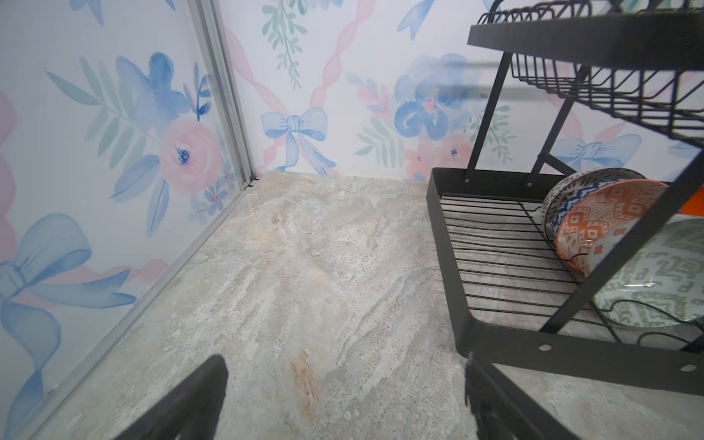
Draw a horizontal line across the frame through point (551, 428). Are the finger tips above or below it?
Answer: above
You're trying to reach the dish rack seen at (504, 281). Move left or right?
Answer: right
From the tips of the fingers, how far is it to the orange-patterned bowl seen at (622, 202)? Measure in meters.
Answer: about 0.354 m
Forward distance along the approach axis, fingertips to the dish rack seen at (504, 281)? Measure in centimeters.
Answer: about 18.4 cm
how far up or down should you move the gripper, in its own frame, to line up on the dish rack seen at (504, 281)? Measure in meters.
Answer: down 0.113 m
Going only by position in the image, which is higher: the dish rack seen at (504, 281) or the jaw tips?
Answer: the dish rack seen at (504, 281)
